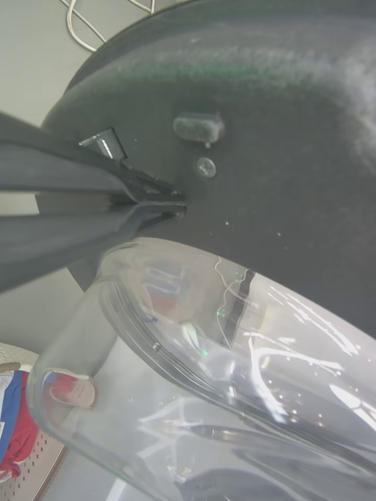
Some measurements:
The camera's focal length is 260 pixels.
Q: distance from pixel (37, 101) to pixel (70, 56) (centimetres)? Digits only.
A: 14.8
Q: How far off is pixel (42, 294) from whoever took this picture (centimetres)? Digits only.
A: 56.3
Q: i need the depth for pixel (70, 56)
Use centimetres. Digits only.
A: 52.5
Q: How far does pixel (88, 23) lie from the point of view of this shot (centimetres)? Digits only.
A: 54.6
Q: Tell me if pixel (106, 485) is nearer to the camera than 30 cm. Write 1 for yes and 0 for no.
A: 0
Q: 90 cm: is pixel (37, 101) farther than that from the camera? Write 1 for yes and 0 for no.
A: 0
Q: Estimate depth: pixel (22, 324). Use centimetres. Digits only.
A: 54.2
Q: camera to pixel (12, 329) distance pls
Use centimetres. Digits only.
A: 52.6
